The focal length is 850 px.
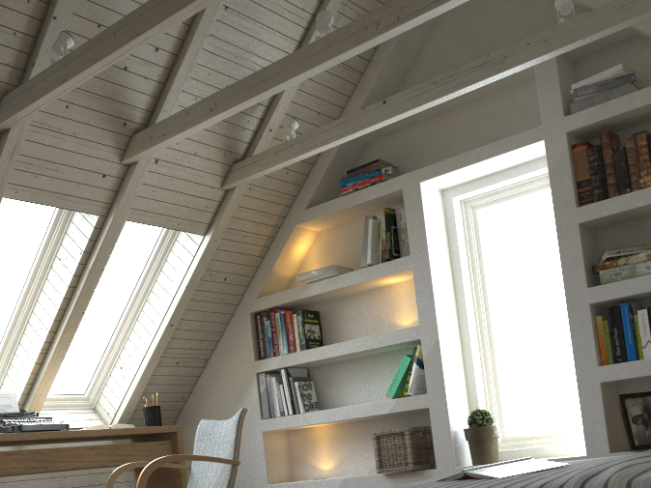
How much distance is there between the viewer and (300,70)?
10.1 ft

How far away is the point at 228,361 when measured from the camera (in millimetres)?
4675

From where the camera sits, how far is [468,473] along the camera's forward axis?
2.05 meters

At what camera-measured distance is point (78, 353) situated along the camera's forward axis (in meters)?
4.42

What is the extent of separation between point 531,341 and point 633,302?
64cm

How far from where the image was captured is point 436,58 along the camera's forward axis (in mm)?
4363

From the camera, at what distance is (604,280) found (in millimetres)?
3500

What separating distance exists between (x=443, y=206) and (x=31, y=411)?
2226 mm

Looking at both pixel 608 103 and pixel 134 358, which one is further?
pixel 134 358

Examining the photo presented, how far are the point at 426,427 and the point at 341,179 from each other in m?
1.31

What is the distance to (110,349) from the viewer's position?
448cm

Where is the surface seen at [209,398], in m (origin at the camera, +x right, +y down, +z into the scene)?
(-0.66, 0.87, 4.73)

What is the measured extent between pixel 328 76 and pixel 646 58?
1375 mm

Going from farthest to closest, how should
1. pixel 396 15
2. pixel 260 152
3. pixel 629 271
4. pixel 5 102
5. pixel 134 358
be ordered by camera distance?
pixel 134 358 → pixel 260 152 → pixel 629 271 → pixel 5 102 → pixel 396 15

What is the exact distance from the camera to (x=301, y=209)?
4491 mm

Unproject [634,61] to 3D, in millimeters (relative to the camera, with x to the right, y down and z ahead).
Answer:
(1264, -728, 3775)

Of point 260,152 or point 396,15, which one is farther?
point 260,152

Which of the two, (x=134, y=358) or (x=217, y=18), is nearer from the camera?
(x=217, y=18)

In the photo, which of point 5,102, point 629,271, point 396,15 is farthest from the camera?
point 629,271

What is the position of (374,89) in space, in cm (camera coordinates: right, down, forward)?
(23, -73, 435)

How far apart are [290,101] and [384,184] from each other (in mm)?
587

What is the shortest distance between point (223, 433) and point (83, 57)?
1532 mm

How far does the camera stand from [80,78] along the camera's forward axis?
9.51 feet
